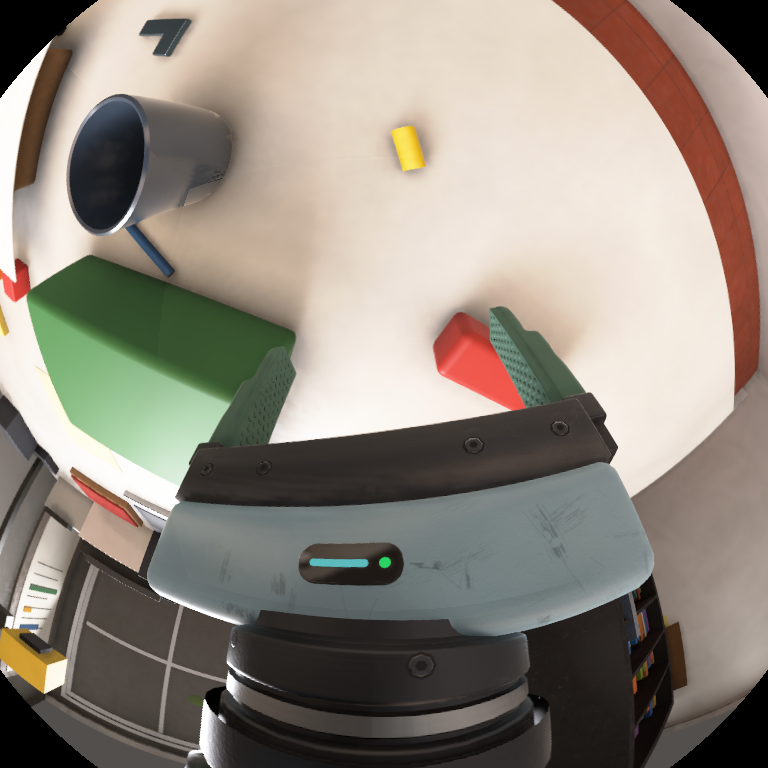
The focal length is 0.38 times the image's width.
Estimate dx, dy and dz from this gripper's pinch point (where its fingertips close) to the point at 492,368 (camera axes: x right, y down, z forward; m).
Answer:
(0.082, 0.011, 0.059)

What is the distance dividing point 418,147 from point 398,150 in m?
0.01

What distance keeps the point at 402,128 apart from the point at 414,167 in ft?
0.09

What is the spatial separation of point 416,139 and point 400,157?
0.66 inches

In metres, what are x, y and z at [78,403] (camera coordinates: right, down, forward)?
(-0.327, 0.021, 0.183)

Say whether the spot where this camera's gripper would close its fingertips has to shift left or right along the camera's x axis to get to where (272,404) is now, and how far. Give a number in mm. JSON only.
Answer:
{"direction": "left", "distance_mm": 54}

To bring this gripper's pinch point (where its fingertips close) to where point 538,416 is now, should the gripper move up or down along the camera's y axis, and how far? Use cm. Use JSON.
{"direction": "down", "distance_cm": 3.0}

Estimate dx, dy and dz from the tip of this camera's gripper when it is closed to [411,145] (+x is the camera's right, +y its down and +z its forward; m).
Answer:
(0.016, -0.127, -0.014)

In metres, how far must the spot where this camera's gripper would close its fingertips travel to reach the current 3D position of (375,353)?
0.11

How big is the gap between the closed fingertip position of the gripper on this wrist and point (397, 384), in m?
0.13

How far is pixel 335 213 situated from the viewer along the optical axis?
7.16 inches

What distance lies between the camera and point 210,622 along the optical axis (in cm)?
153.1

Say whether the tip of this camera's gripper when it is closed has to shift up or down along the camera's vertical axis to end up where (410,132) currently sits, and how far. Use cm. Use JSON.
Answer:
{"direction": "up", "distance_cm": 13.5}

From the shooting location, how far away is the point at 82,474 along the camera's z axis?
23.21 inches

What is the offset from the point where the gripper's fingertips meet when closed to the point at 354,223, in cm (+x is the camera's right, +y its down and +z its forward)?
(-2.3, -9.4, 3.6)

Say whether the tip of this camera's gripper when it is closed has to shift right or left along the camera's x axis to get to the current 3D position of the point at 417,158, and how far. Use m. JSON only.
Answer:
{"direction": "right", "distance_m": 0.020}

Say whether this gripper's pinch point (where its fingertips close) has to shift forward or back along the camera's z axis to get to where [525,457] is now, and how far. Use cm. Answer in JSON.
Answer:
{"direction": "back", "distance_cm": 9.8}

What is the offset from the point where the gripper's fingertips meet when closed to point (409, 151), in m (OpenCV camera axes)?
(0.015, -0.124, -0.011)

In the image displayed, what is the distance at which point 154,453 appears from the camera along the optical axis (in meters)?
0.22

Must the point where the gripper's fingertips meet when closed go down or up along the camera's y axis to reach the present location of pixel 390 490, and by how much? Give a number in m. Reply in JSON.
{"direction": "down", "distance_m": 0.044}
